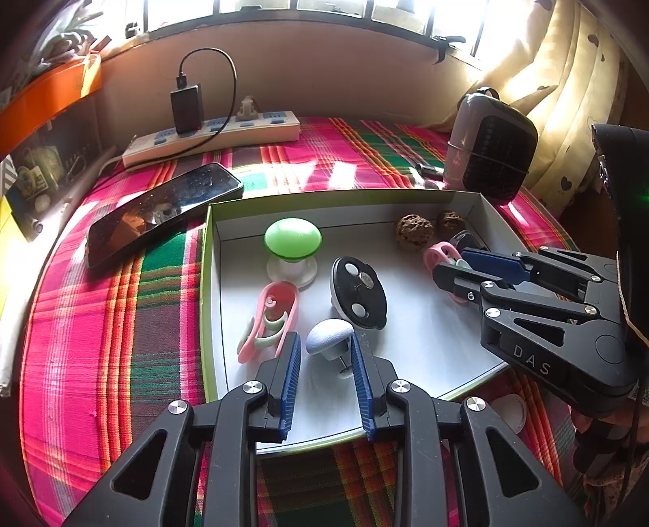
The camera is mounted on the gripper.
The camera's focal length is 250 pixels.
1. Tell me the distance from the camera to point (306, 202).
16.9 centimetres.
2. Tell me the distance from the viewpoint to point (277, 344).
12.1 centimetres.
3. Which is the more distant of point (166, 311) and point (246, 259)?
Point (246, 259).
4. So how far away from us is point (300, 296) in this picture?
15.5 centimetres.
5. distance camera point (251, 202)
15.7 centimetres.
6. From this vantage point, how far off is point (218, 226)?
16.3 centimetres.
7. Point (166, 311) is how far from point (251, 202)?
9.2 centimetres.
